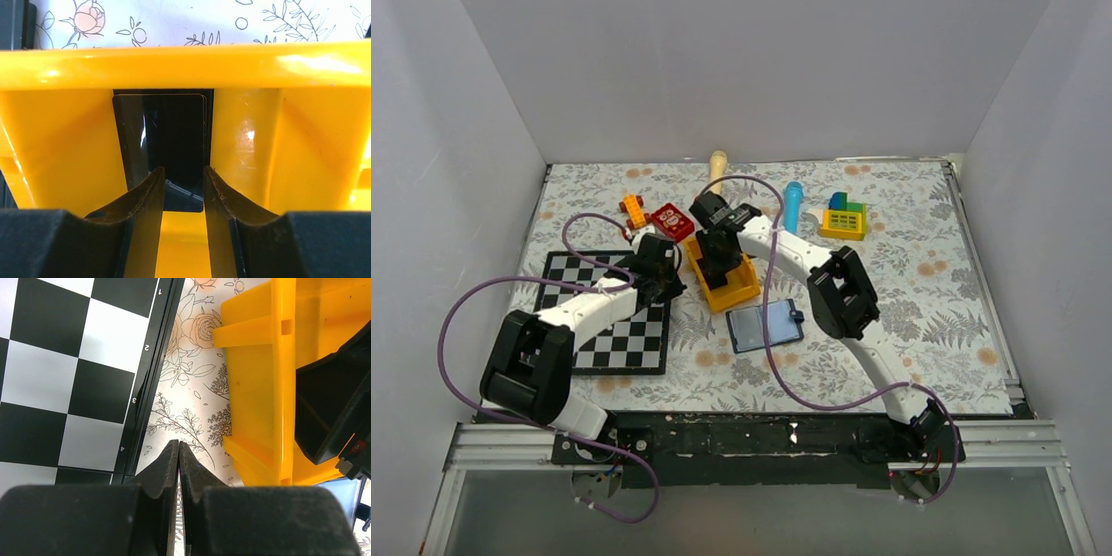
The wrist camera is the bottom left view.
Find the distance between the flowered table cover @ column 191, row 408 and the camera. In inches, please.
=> Looks like 7.4 inches.
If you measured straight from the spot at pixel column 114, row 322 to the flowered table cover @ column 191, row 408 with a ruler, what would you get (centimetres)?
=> roughly 8.7 centimetres
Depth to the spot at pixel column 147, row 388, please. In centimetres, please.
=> I'd estimate 15.3 centimetres.
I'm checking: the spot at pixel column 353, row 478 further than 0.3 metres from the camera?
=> Nope
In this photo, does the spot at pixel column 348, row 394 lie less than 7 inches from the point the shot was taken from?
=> Yep
